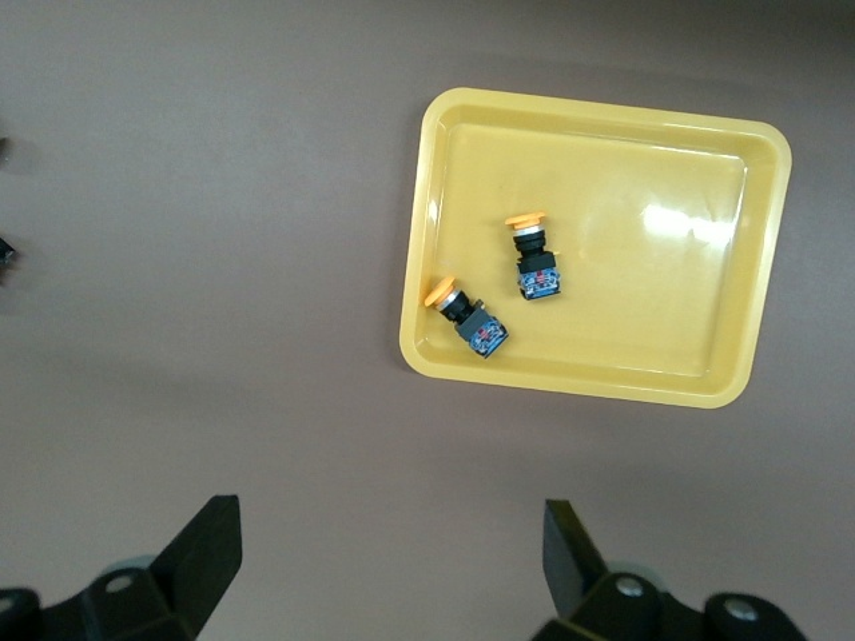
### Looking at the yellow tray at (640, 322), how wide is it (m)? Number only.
0.334

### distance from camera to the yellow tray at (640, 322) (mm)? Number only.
506

